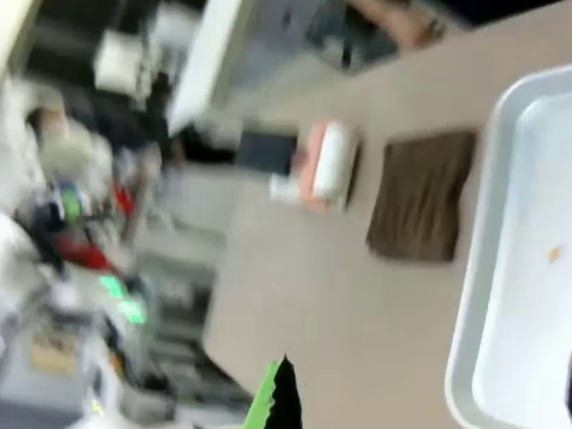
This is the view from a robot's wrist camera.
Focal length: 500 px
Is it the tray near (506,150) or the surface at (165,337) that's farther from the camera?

the surface at (165,337)

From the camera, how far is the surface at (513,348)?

41.5 centimetres

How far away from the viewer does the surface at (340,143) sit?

72.1 centimetres

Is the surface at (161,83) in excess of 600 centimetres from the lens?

no

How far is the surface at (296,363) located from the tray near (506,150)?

45.0 centimetres

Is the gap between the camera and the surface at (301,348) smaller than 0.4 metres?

no

